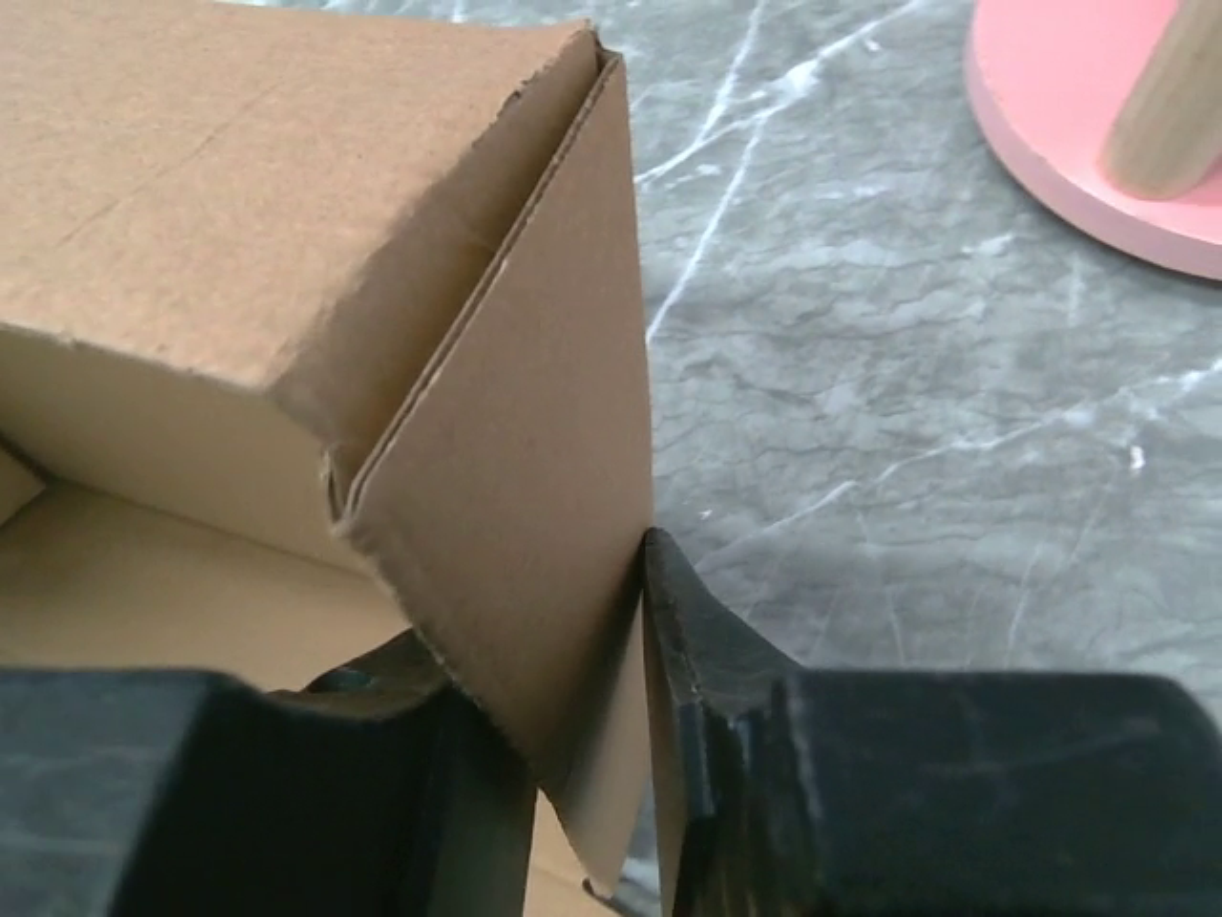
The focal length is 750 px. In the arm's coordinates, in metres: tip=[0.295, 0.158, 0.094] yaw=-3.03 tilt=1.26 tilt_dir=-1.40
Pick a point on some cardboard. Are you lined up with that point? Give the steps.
Cardboard: pixel (325, 386)
Spot straight below the gripper: (598, 547)
Error right in the image ≈ 0.004 m
Error up in the image ≈ -0.012 m, after correcting for the viewing angle (in raw pixels, the point is above the landing spot)
Image right, in the arm's axes = (cos(yaw), sin(yaw)) = (cos(-3.03), sin(-3.03)) = (-0.994, -0.111)
Image up, in the arm's axes = (-sin(yaw), cos(yaw)) = (0.111, -0.994)
Move = error right * image right + error up * image up = 0.004 * (-0.994, -0.111) + (-0.012) * (0.111, -0.994) = (-0.005, 0.011) m
New position = tip + move = (0.295, 0.158) + (-0.005, 0.011) = (0.290, 0.169) m
Length of the move = sqrt((-0.005)^2 + 0.011^2) = 0.012 m
Lined up (within 0.02 m)? 0.012 < 0.02, so yes
